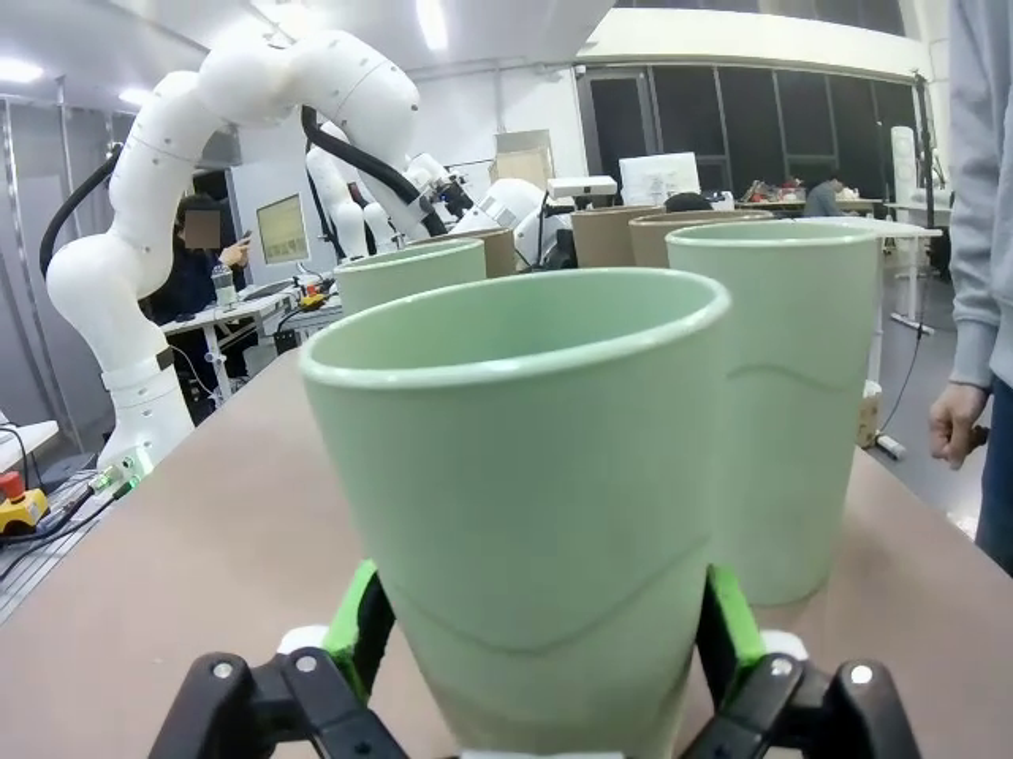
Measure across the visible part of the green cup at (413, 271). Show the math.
Physical size: about 8.0 cm
Edge pixels: (340, 290), (482, 255)
Size in pixels = sqrt((482 - 340)^2 + (290 - 255)^2) = 146 px
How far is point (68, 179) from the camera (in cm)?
321.8
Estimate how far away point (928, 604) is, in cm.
19.8
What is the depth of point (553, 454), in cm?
6.8
